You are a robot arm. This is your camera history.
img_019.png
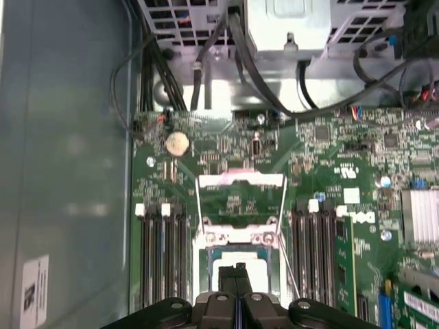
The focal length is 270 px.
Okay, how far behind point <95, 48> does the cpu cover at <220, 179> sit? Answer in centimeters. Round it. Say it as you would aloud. five centimetres
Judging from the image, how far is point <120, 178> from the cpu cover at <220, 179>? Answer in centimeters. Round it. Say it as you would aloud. eight centimetres
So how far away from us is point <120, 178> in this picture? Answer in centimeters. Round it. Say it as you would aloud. twenty-two centimetres
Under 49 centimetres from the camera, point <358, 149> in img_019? yes
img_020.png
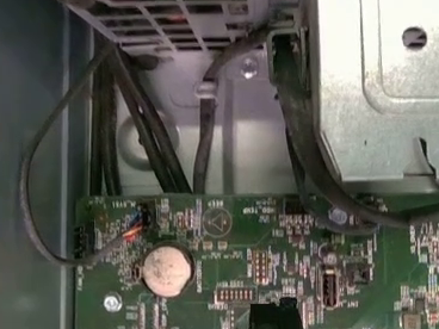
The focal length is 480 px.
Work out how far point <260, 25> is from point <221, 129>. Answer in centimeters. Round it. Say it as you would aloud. six centimetres
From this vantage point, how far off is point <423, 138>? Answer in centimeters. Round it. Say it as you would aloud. eleven centimetres
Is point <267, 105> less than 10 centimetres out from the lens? no
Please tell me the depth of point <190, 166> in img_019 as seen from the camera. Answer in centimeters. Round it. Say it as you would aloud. twenty-three centimetres
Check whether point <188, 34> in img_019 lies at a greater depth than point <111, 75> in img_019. yes
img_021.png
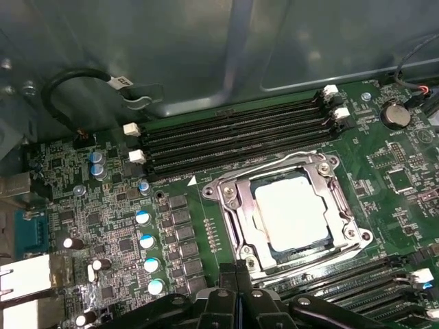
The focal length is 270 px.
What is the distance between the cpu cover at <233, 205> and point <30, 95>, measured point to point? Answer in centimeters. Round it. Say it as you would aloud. thirteen centimetres
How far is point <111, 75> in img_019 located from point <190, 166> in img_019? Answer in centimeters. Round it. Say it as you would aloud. nine centimetres
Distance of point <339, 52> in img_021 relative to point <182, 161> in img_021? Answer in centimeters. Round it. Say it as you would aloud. thirteen centimetres
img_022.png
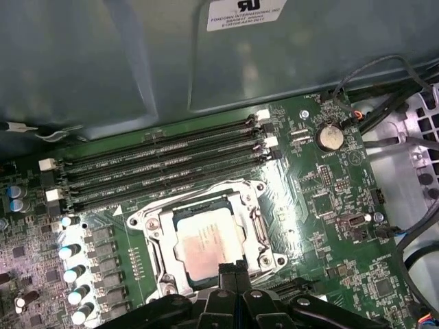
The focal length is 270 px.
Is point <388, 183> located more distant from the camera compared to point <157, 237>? yes
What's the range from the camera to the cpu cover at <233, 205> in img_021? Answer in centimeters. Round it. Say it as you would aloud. eighteen centimetres
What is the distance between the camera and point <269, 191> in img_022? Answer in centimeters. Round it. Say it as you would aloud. twenty-one centimetres
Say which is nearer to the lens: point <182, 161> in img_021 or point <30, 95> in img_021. point <30, 95> in img_021
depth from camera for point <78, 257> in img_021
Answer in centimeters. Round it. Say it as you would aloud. sixteen centimetres
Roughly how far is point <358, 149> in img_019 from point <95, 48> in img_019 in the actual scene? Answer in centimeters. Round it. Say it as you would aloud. twenty-one centimetres
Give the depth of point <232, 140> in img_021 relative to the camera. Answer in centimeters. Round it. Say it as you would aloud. nineteen centimetres
